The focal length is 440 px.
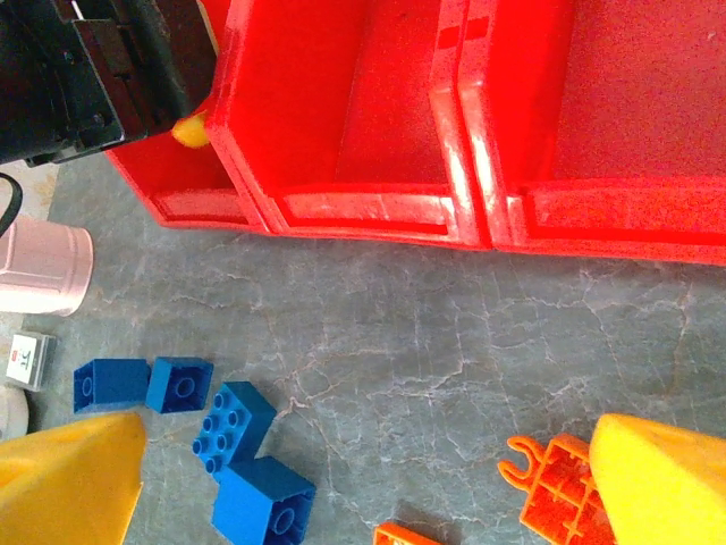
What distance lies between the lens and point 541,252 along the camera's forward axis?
0.522ft

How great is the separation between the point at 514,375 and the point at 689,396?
6.0 cm

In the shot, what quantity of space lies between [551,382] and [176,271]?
0.281 metres

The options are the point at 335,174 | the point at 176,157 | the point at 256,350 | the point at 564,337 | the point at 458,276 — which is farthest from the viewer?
the point at 176,157

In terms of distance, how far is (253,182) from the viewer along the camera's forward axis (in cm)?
21.4

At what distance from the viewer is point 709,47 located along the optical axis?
0.161m

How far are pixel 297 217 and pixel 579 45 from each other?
5.80 inches

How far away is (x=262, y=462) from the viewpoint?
244 millimetres

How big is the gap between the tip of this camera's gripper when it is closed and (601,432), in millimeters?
48

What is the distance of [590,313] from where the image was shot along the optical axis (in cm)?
17.2

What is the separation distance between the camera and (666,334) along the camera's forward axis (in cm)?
15.7

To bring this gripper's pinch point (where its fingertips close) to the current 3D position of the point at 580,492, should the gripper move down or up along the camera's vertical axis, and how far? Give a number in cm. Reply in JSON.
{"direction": "down", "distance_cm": 3.9}

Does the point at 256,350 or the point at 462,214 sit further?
the point at 256,350

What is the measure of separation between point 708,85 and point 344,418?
0.210 meters

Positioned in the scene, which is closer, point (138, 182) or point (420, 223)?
point (420, 223)

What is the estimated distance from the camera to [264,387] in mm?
268

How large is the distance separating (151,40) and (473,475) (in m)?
0.231

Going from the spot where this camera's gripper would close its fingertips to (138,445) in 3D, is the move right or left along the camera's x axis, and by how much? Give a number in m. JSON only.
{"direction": "left", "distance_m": 0.048}

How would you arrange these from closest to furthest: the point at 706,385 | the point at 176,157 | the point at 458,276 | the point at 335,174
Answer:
the point at 706,385 → the point at 458,276 → the point at 335,174 → the point at 176,157

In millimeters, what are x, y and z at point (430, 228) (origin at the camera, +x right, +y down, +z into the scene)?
(25, -16, 180)

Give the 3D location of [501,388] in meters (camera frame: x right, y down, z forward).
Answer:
(0.057, 0.051, 0.187)

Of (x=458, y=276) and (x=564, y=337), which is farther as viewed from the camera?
(x=458, y=276)

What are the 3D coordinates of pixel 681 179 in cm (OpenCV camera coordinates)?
(8.8, -2.5, 12.3)

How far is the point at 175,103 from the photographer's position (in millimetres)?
197

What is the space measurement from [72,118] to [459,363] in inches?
7.58

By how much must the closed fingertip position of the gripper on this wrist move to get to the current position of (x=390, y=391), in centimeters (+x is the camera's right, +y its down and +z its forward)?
(1.1, 2.5, 12.4)

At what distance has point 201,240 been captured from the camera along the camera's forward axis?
1.086 feet
